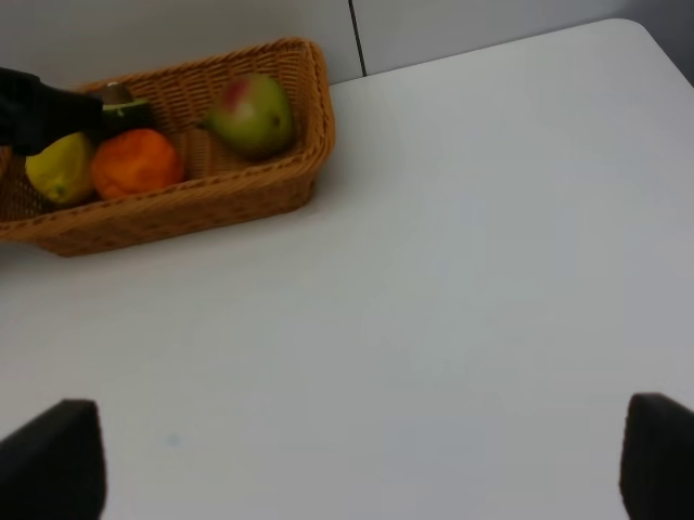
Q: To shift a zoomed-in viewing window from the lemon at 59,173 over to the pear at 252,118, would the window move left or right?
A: right
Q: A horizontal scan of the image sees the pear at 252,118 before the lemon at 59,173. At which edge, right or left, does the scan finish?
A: left
